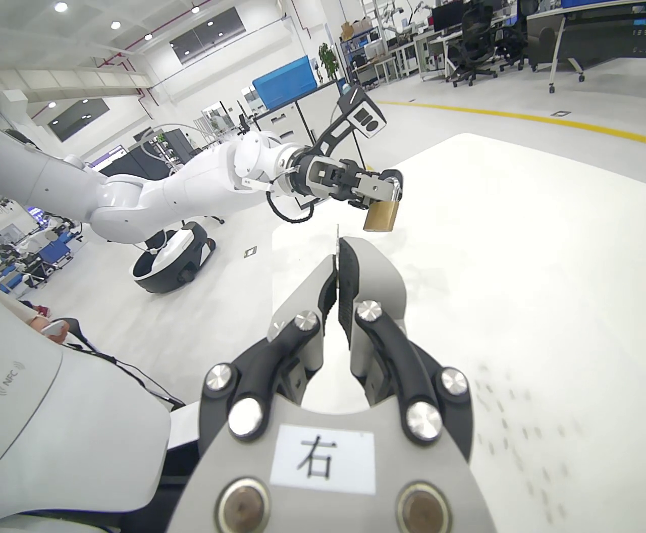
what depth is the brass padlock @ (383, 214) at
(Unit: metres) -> 0.27
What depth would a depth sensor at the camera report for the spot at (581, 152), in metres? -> 1.41
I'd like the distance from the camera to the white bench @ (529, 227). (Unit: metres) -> 0.33
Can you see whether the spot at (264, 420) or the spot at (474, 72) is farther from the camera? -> spot at (474, 72)
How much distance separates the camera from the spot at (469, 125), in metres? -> 2.40
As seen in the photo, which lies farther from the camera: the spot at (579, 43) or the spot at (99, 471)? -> spot at (579, 43)
